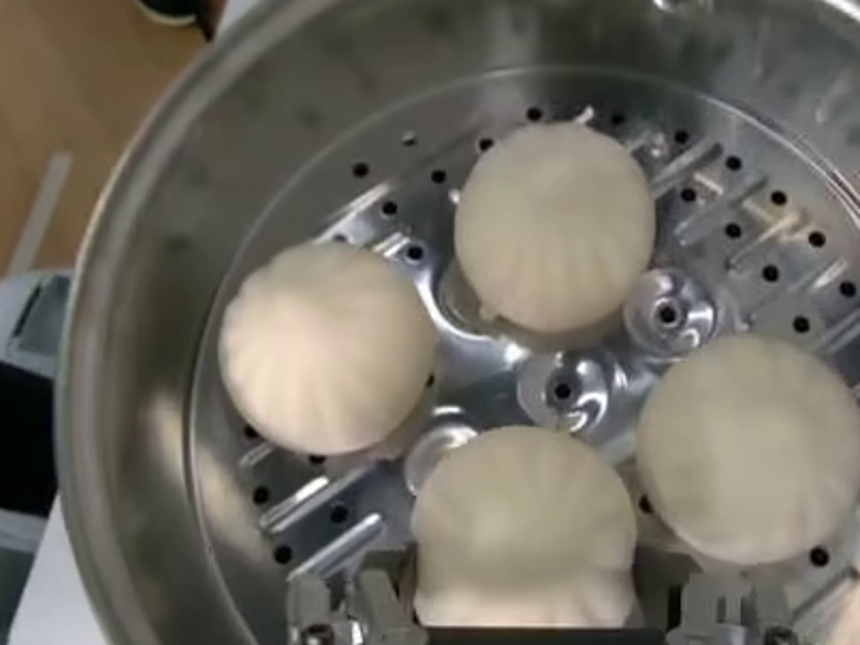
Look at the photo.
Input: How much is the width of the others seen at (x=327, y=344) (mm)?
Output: It's about 73 millimeters across.
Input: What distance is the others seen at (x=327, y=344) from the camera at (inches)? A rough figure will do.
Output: 9 inches from the camera.
